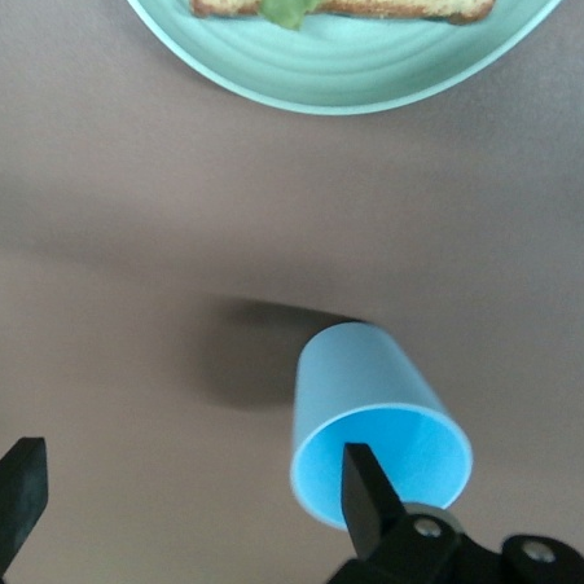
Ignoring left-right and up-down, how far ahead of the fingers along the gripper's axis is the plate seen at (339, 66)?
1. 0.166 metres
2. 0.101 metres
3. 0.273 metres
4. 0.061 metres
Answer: 4
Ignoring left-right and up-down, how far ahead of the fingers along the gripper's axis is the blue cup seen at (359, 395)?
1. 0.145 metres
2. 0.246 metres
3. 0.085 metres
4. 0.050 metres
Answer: 4
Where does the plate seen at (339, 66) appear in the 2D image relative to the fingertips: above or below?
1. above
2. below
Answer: 1
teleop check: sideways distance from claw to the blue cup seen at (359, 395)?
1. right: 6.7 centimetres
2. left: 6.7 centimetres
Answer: 1
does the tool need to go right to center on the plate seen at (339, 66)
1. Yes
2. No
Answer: 1
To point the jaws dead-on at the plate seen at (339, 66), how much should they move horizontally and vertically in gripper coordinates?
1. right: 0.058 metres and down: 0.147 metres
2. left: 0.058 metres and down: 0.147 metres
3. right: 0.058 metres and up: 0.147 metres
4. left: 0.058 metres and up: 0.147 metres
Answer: 3
